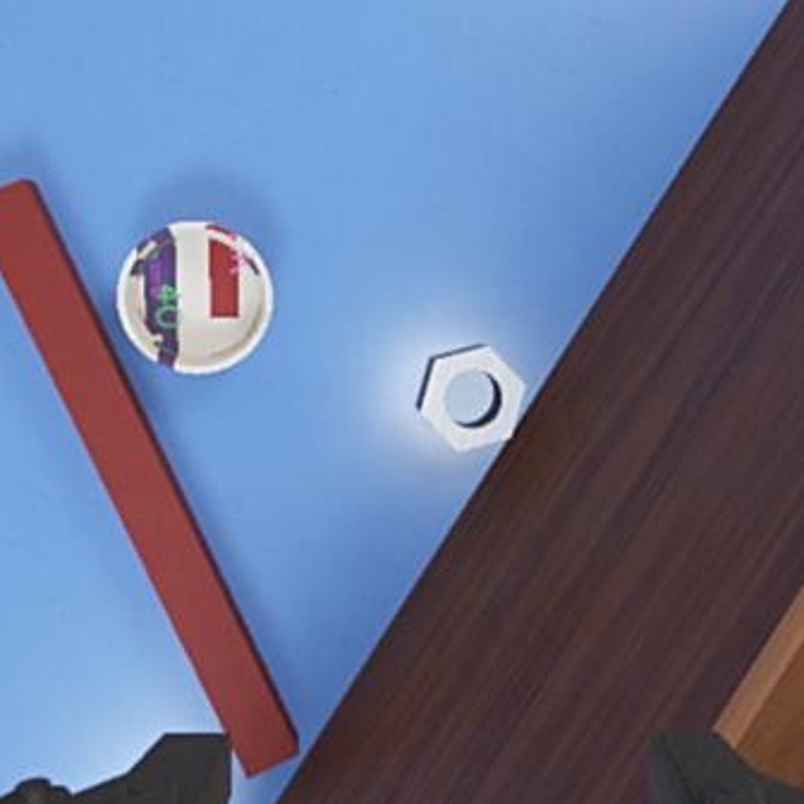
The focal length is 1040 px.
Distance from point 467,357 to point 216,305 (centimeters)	8.6 cm
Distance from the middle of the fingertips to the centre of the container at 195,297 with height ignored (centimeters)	8.4 cm
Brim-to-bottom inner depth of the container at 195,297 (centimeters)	1.5 cm
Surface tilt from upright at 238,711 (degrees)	90°
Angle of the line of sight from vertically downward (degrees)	9°
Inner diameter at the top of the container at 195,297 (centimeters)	4.4 cm
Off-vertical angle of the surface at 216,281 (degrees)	90°
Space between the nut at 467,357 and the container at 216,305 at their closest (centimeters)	5.7 cm
